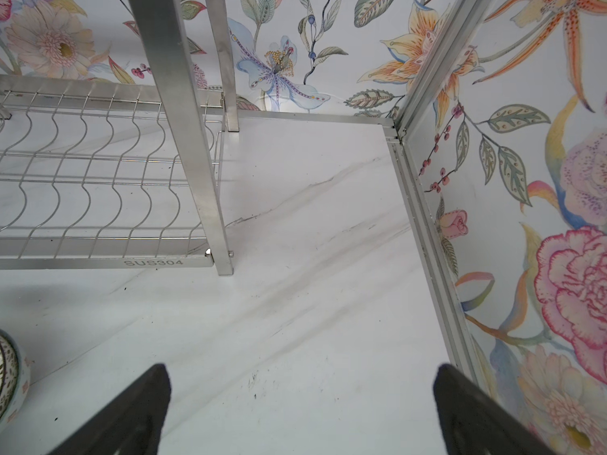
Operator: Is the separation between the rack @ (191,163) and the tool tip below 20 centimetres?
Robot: Yes
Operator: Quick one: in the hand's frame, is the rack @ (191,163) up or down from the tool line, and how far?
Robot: Up by 3.6 centimetres
